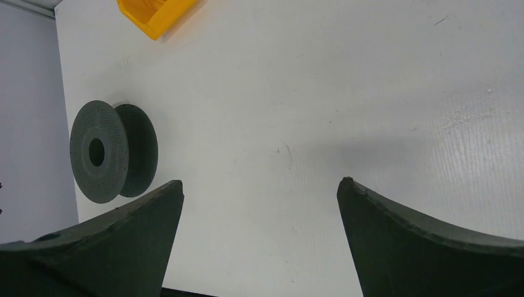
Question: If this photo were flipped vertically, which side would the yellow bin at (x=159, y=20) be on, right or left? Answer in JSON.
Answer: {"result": "left"}

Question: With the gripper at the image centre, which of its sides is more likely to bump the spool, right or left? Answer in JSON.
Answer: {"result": "left"}

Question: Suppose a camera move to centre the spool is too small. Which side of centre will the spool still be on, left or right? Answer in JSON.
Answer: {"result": "left"}

